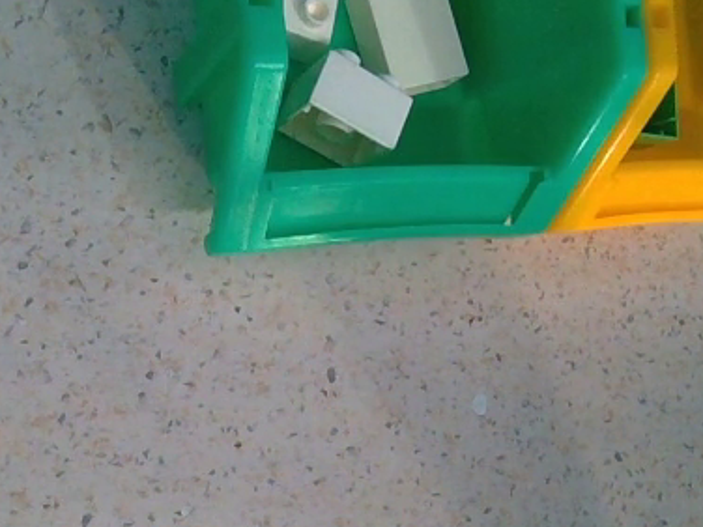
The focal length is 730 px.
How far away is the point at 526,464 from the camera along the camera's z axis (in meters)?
0.291

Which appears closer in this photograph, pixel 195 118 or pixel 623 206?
pixel 195 118

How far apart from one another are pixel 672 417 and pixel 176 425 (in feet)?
0.714

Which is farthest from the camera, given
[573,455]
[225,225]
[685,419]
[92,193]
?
[685,419]

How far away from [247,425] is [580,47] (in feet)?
0.512

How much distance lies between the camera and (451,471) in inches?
10.83

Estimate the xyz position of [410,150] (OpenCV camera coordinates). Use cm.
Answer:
(2.1, -4.1, 27.4)

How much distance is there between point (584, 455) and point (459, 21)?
0.583 feet

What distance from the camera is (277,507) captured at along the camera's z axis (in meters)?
0.243

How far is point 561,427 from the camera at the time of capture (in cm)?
30.0

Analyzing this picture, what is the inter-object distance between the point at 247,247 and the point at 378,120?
60 mm

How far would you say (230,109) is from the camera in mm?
181

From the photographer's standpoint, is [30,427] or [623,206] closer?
[30,427]

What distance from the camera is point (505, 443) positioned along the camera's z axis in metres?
0.287

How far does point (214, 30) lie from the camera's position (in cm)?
18.6

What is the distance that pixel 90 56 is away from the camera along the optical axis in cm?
22.9

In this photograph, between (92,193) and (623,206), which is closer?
(92,193)

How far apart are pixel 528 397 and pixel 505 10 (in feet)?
0.471

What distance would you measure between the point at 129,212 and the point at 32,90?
47mm

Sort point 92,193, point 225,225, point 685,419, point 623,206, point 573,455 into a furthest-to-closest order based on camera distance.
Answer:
point 685,419
point 573,455
point 623,206
point 92,193
point 225,225

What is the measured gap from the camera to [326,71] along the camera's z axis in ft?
0.746

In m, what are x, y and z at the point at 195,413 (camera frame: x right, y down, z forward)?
(-0.051, 0.050, 0.233)

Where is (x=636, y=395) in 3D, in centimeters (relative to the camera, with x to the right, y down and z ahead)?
(12.0, 5.6, 31.9)
